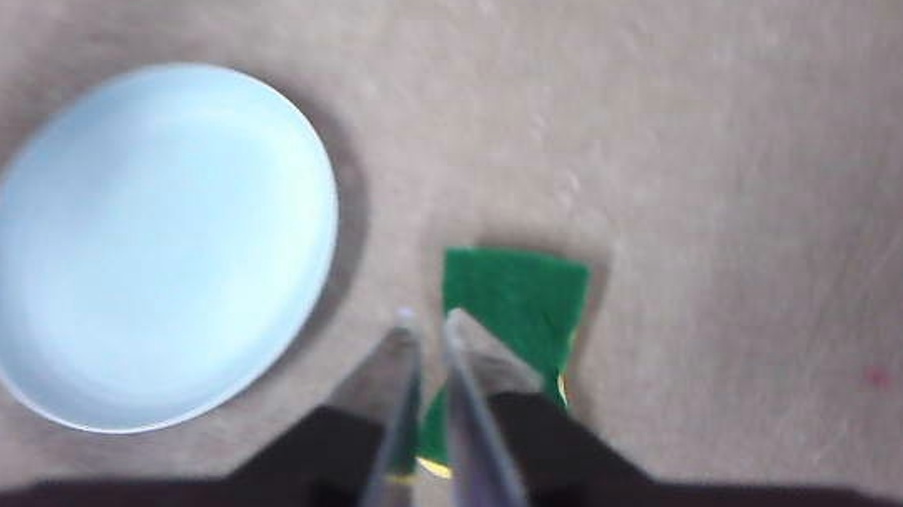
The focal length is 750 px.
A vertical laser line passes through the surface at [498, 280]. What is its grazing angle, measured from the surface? 81°.
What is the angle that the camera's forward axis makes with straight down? 20°.
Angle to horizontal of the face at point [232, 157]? 2°.
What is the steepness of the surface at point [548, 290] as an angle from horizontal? 21°.
